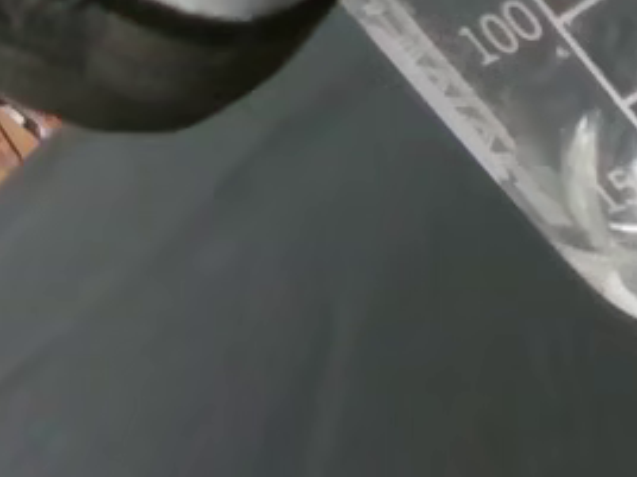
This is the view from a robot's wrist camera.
Does the point at [93, 475] lie beyond 74 cm of the camera?
no
Find the distance between the point at [177, 266] and the camera. Report lengths in centimetres.
The point at [177, 266] sits about 45 cm away.
Compared with the point at [528, 231], is the point at [210, 333] farther from the camera?
yes
Need the closer of the point at [369, 281] and the point at [3, 406] to the camera.
Should be the point at [369, 281].
quick q: the point at [191, 390] under 20 cm from the cam?
no
